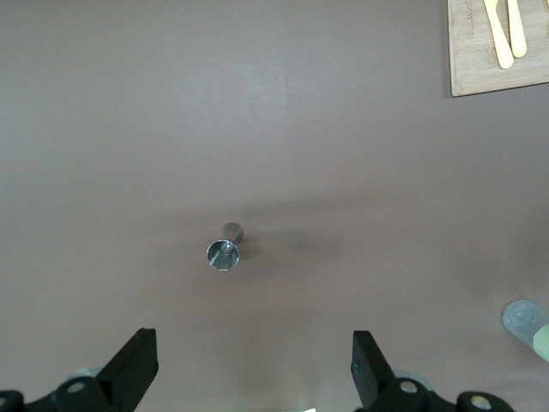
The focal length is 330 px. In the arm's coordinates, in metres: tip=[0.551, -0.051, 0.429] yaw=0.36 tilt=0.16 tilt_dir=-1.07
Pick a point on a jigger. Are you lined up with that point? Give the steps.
Jigger: pixel (224, 255)
Going straight down, the gripper lands at: (265, 185)
Offset right in the image ~ -0.064 m
Offset up in the image ~ -0.088 m
Image right, in the arm's axes = (cos(yaw), sin(yaw)) = (cos(0.36), sin(0.36)) = (0.936, 0.352)
Image up, in the arm's axes = (-sin(yaw), cos(yaw)) = (-0.352, 0.936)
Move = offset right * image right + offset up * image up = -0.064 * (0.936, 0.352) + (-0.088) * (-0.352, 0.936) = (-0.029, -0.105) m
Target = tip + move = (0.551, -0.051) + (-0.029, -0.105) = (0.522, -0.156) m
Distance to move = sqrt((-0.029)**2 + (-0.105)**2) = 0.109 m
Lined up (within 0.02 m)? 0.109 >= 0.02, so no
